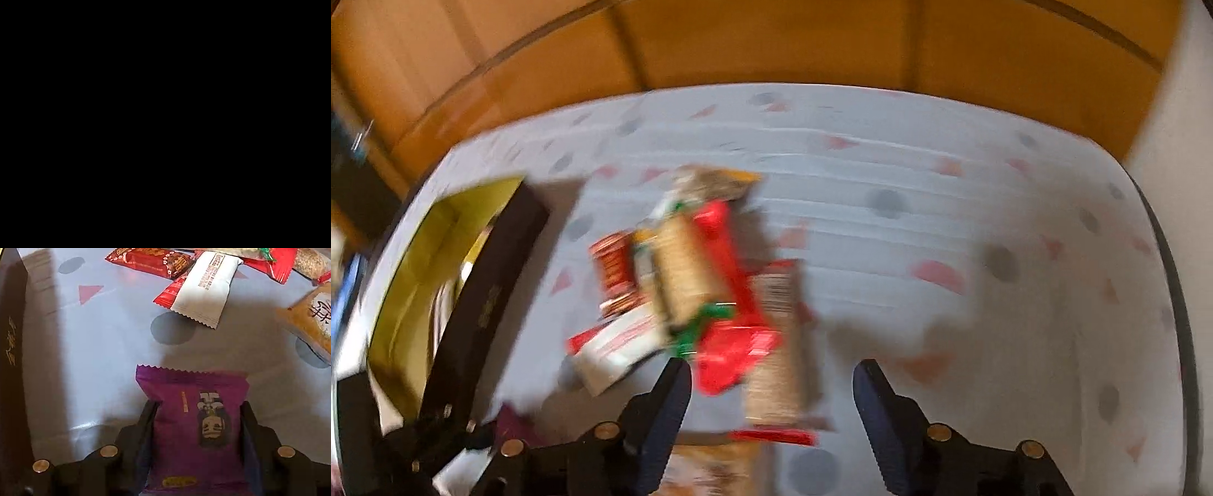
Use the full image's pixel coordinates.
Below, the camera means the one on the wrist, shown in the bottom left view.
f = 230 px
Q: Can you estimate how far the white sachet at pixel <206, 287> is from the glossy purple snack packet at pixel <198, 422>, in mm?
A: roughly 105 mm
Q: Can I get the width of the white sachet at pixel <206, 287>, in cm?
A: roughly 3.4 cm
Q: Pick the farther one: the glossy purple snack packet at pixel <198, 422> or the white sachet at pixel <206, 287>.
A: the white sachet
